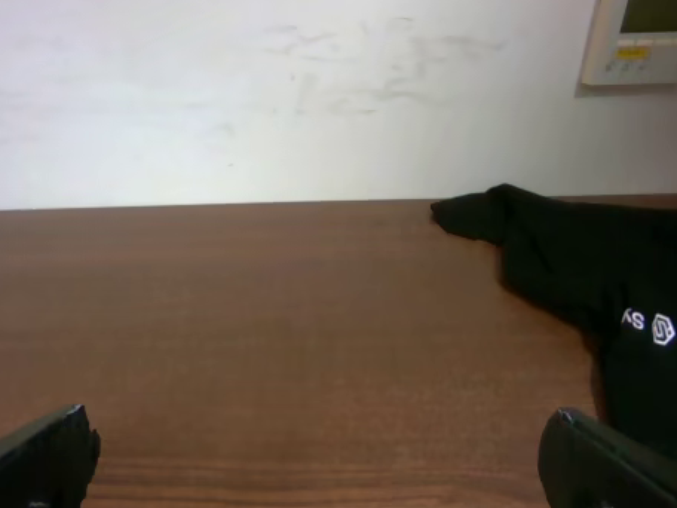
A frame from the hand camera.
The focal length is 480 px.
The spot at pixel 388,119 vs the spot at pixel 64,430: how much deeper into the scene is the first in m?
0.495 m farther.

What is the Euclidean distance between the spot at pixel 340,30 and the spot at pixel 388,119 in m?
About 0.114 m.

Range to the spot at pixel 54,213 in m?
Its depth is about 0.592 m.

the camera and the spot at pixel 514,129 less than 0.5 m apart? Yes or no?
no

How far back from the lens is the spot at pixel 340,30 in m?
About 0.525 m.

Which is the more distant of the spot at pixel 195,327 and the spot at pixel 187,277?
That would be the spot at pixel 187,277.

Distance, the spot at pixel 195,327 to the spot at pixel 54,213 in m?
I get 0.331 m.

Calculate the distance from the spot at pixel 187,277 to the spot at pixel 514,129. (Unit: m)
Close to 0.421 m.

